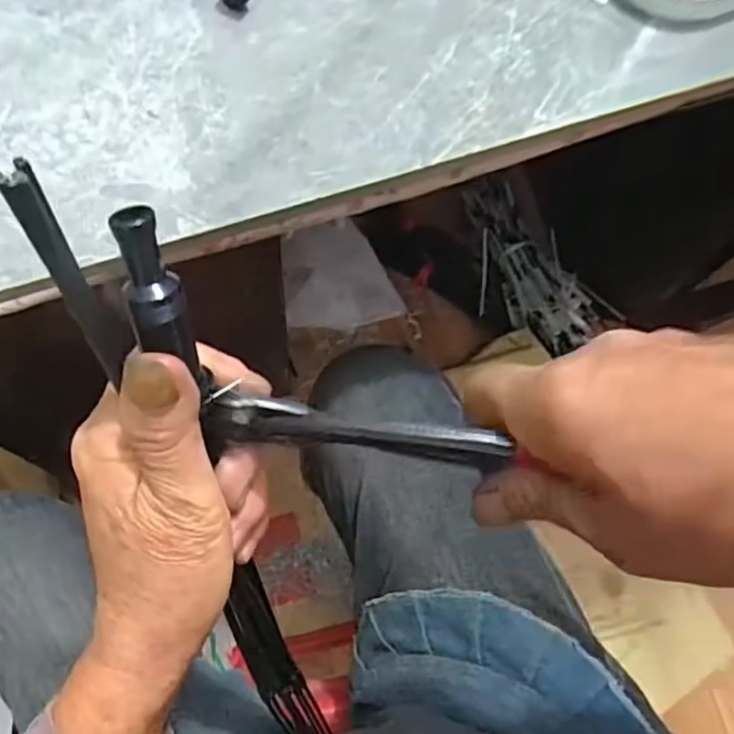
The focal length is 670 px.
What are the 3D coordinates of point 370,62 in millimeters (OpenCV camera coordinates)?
(-4, -155, 404)

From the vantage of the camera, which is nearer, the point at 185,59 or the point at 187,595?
the point at 187,595

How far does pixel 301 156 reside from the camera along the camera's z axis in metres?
0.383

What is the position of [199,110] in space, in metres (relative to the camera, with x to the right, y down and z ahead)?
(-0.094, -0.133, 0.387)

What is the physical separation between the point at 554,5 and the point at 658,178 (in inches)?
27.92

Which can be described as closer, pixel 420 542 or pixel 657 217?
pixel 420 542

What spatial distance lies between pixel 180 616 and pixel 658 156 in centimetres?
103.1

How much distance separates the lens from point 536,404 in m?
0.196

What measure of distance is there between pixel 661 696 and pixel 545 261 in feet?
2.325

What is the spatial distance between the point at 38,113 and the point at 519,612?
419mm

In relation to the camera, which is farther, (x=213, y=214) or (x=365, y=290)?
(x=365, y=290)

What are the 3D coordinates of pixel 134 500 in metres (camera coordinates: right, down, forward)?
(-0.077, 0.044, 0.208)

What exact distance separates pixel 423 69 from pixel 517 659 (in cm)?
35.0

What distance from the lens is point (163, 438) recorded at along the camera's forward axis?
0.200 m

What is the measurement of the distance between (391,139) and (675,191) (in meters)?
0.776

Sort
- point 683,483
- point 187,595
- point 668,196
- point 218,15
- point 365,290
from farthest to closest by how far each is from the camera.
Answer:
point 365,290 > point 668,196 > point 218,15 > point 187,595 > point 683,483

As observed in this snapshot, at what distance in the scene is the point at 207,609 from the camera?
21.5 cm

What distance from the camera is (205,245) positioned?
0.373 m

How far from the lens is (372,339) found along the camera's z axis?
1203 mm

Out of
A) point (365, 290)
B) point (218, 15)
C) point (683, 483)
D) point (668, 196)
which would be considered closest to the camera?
point (683, 483)

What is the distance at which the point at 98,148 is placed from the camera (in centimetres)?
37.5

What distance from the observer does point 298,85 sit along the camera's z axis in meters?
0.397

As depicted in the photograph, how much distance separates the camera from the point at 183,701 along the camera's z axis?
423 mm
